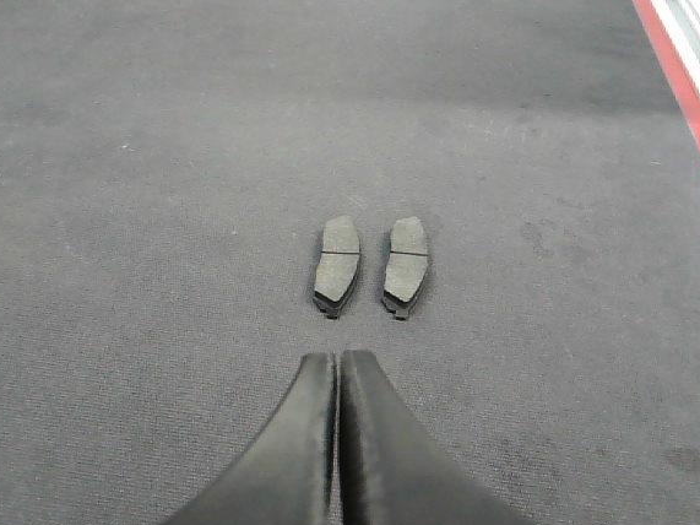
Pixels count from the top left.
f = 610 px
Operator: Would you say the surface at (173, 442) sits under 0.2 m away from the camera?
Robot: nope
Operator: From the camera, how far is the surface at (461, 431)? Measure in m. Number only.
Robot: 0.425
